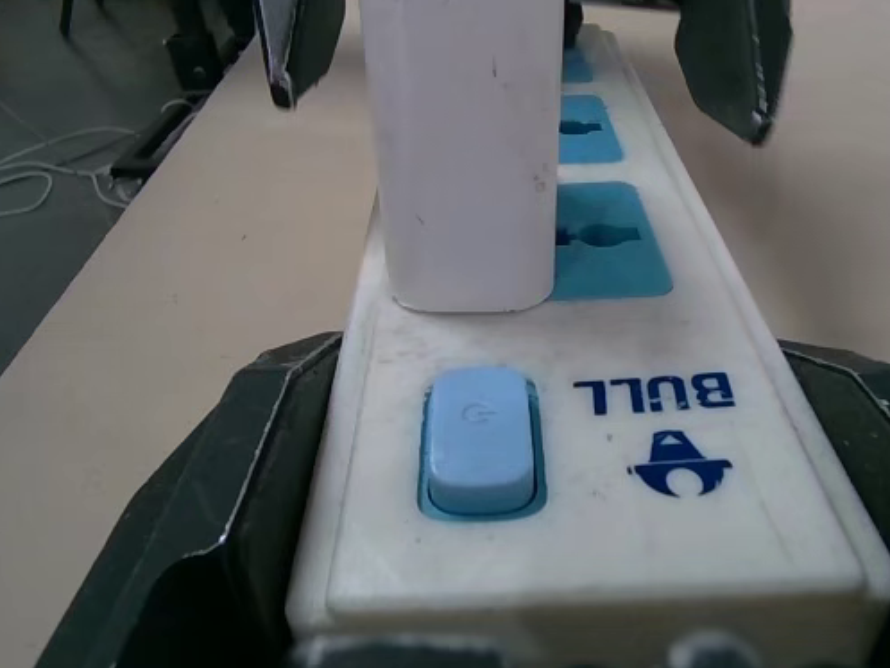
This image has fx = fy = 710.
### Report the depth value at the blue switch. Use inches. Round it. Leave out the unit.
3

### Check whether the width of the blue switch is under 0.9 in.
yes

